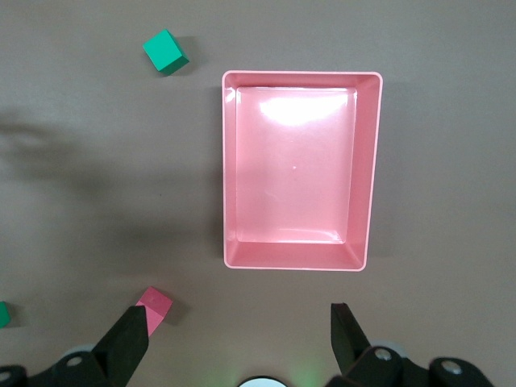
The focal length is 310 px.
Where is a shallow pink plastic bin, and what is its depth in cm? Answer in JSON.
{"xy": [301, 129], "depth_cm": 57.8}
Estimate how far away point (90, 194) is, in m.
0.622
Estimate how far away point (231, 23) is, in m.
0.542
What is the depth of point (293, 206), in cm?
61.2
